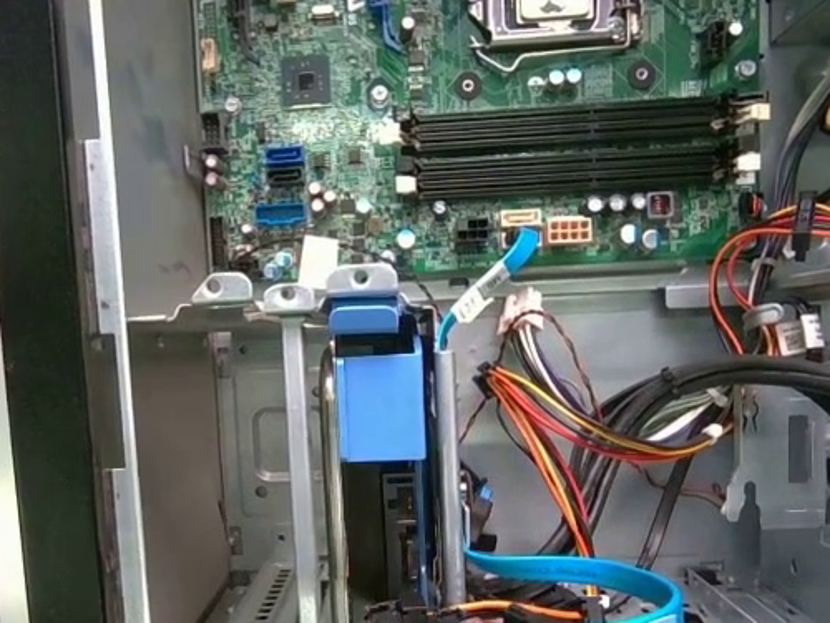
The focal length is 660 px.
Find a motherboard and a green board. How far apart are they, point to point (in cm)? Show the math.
Motherboard: at (409, 125), depth ≈ 28.5 cm
Green board: at (347, 135), depth ≈ 29.8 cm
Difference across the image ≈ 2.7 cm
Depth difference = 29.8 - 28.5 = 1.3 cm
Total distance = sqrt(difference across the image^2 + depth difference^2) = sqrt(2.7^2 + 1.3^2) = 3.0 cm
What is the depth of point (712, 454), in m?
0.311
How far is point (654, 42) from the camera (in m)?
0.287
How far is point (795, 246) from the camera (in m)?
0.253
